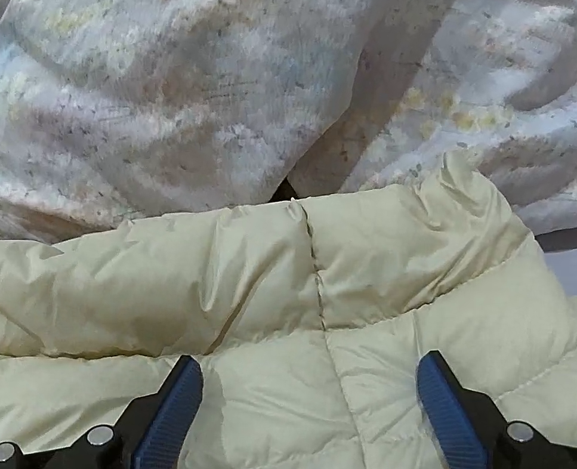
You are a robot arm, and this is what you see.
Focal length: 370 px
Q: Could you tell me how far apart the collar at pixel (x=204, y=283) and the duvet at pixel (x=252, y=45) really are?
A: My estimate is 4.1in.
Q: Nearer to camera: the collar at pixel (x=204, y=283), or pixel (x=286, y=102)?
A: That would be the collar at pixel (x=204, y=283).
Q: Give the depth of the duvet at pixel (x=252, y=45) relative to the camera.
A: Somewhere near 5.7in.
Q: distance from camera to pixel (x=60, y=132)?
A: Somewhere near 6.2in.
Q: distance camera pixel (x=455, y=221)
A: The camera is 5.1in from pixel (x=455, y=221).
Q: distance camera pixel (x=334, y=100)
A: Its depth is about 6.2in.
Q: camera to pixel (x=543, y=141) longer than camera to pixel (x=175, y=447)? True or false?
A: true
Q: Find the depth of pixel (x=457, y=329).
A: Looks like 4.5in.
